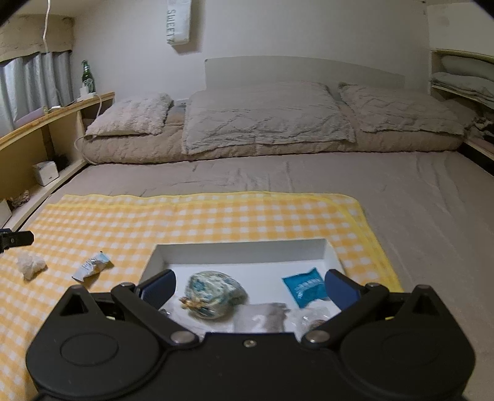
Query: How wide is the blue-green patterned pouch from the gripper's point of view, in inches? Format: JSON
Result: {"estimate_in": 3.2}
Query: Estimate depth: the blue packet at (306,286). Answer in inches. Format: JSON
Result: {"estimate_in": 13.9}
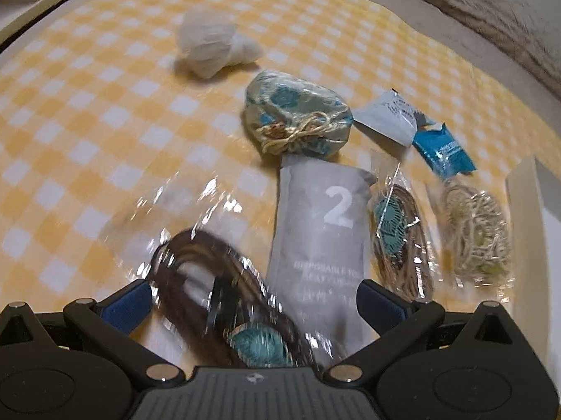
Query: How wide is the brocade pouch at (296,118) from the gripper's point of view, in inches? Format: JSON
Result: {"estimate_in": 3.3}
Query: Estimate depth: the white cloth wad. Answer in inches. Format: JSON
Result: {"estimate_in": 9.1}
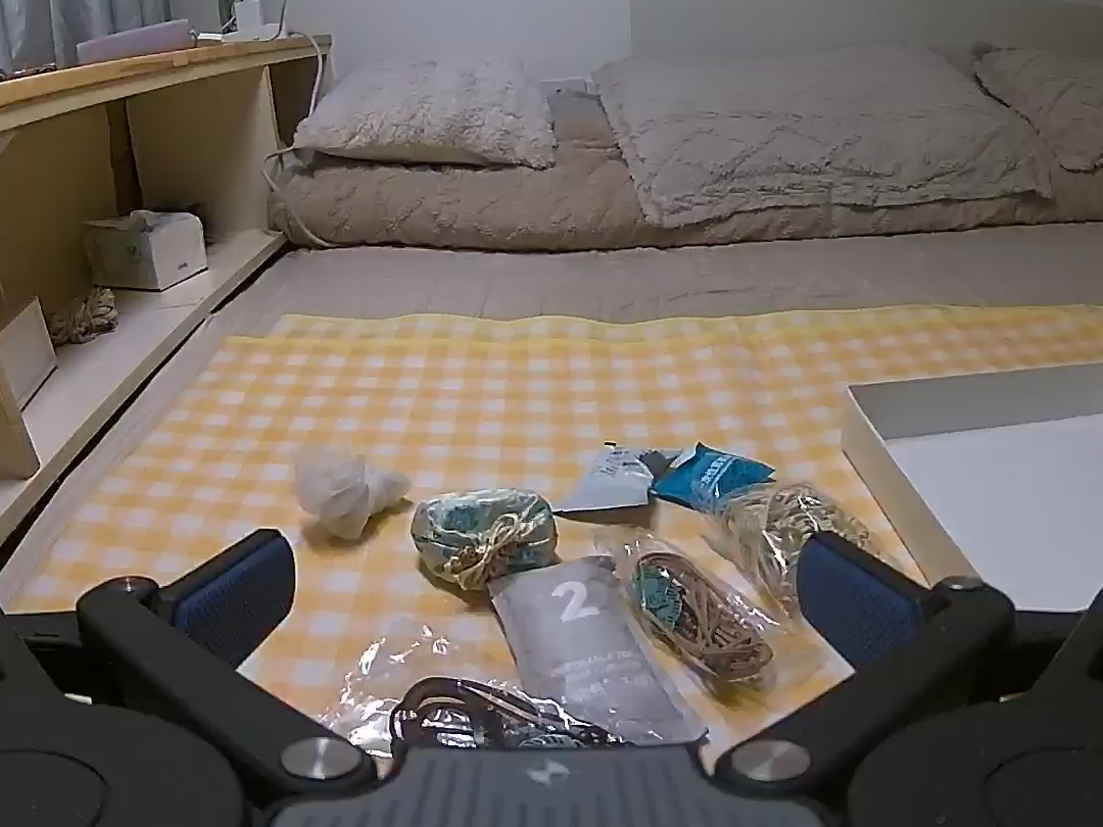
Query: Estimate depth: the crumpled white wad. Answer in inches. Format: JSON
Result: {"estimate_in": 18.3}
